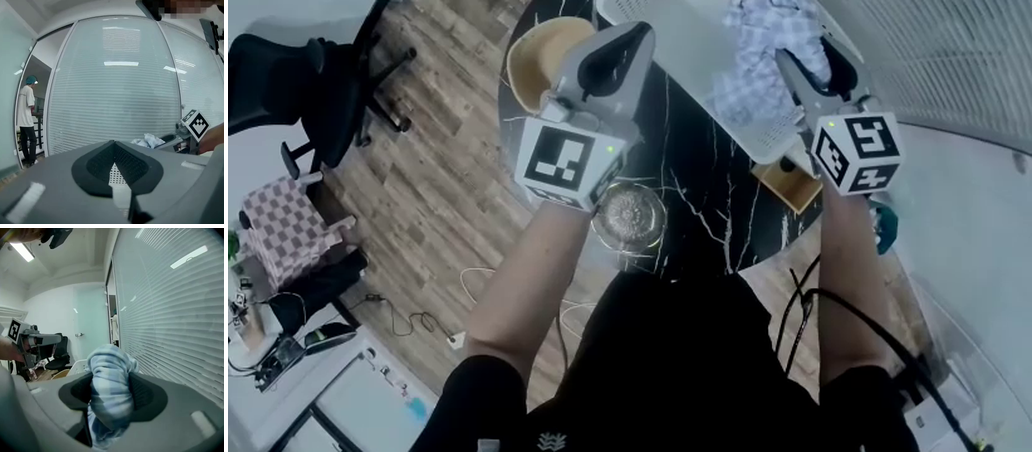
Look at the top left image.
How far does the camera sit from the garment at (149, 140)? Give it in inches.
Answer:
8.0 inches
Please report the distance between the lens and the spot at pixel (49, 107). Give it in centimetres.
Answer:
56.0 centimetres
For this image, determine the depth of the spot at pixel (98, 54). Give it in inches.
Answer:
21.3 inches
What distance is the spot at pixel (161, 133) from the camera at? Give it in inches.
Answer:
19.1 inches
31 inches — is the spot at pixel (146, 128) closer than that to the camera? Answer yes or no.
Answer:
Yes
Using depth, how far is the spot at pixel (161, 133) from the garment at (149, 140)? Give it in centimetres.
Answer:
38.4 centimetres
